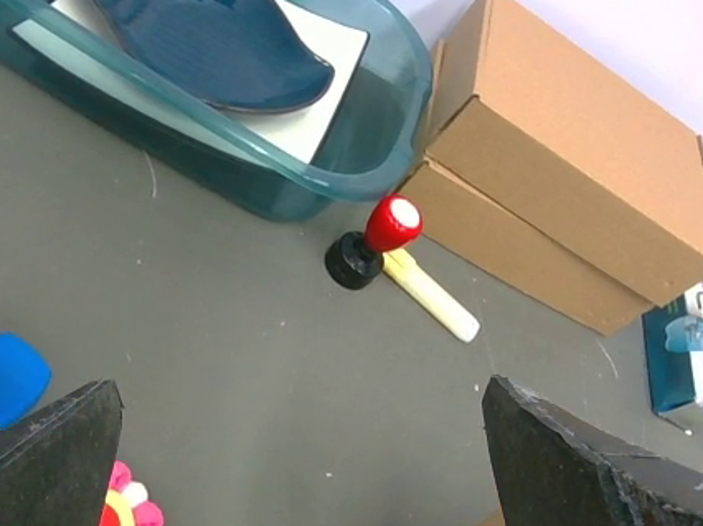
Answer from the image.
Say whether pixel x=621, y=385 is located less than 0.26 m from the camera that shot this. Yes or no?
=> No.
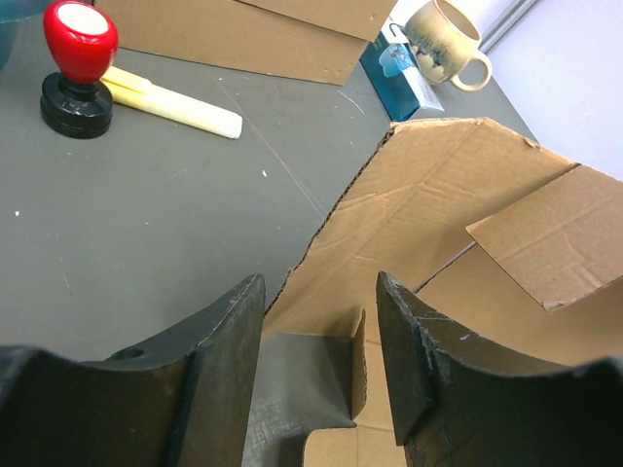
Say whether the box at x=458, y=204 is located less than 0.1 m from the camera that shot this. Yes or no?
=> No.
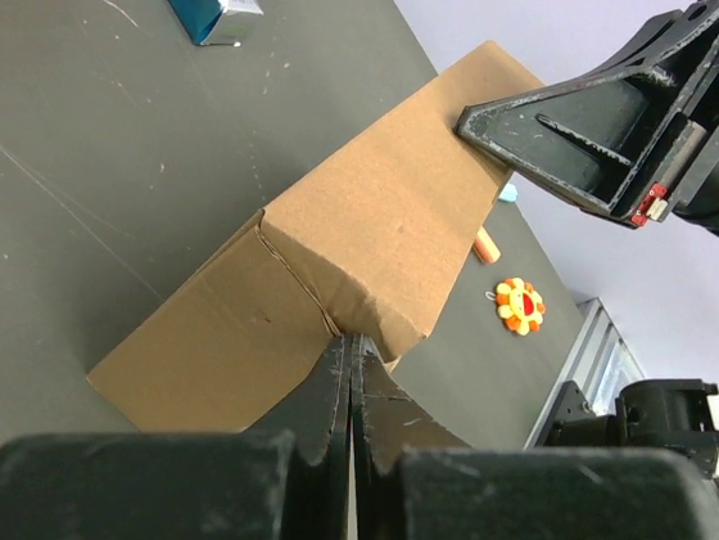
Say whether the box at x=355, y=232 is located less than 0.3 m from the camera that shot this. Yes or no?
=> Yes.
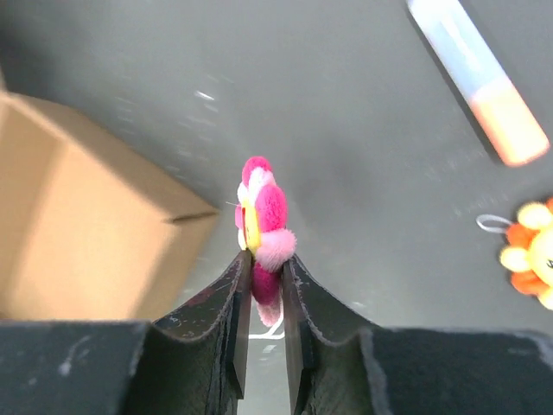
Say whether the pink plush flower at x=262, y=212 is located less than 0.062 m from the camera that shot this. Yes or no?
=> No.
